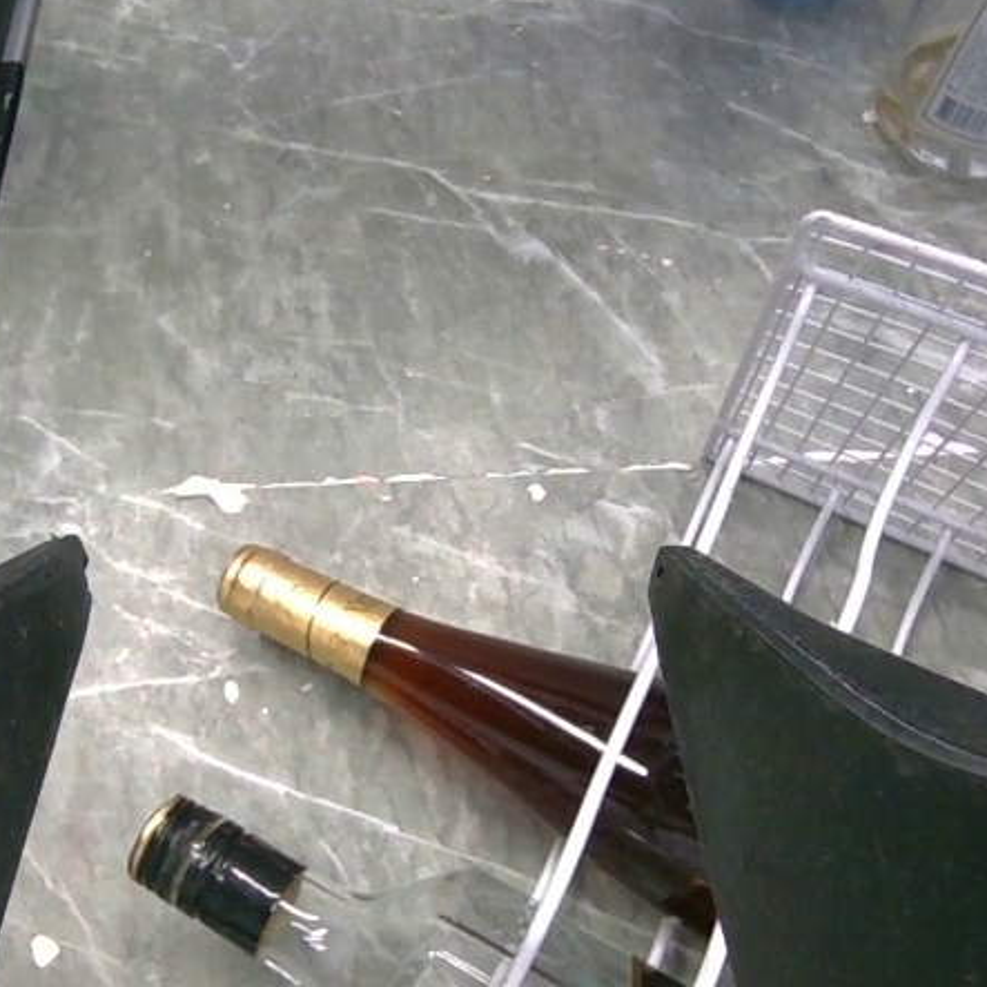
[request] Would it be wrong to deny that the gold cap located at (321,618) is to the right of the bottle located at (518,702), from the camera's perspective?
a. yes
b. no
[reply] b. no
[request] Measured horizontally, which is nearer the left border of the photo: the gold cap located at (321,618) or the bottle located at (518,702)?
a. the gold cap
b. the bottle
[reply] a. the gold cap
